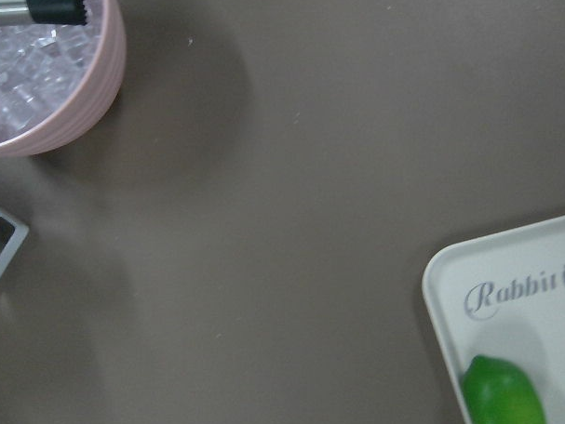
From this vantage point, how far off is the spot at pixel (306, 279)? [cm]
35 cm
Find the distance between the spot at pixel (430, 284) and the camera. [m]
0.34 m
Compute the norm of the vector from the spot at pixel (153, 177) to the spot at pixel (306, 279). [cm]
16 cm
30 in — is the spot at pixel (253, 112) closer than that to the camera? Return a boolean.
true
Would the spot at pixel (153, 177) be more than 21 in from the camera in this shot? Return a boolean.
false
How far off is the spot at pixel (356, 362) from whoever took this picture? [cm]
34 cm
